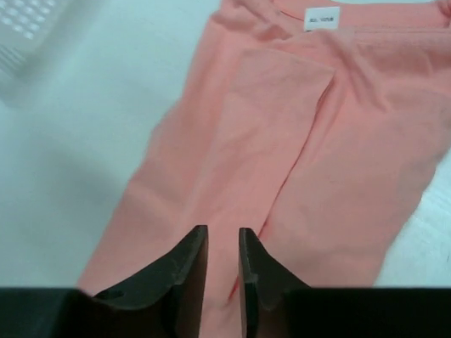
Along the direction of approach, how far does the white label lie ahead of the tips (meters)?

0.200

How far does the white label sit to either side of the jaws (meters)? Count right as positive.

0.072

